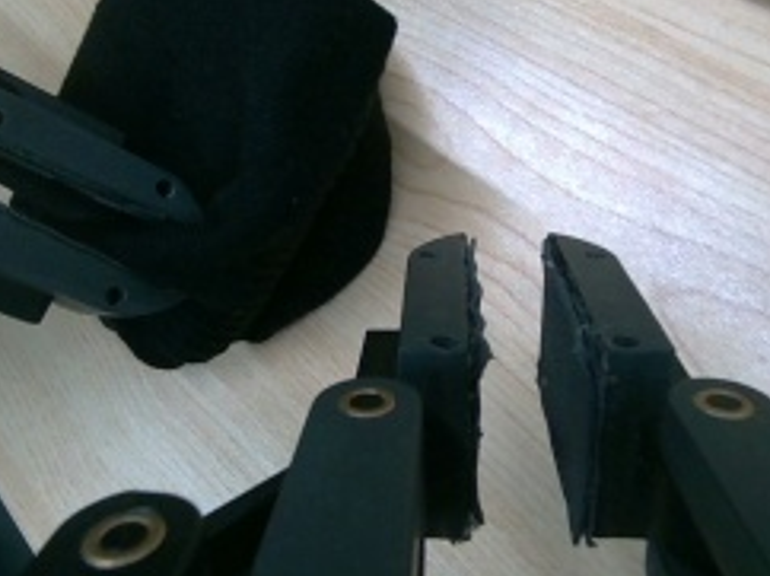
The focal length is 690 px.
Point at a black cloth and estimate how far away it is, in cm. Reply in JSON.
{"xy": [230, 58], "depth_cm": 12.6}
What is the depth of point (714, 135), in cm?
13.2
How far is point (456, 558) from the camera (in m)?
0.13
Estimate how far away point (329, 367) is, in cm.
14.7
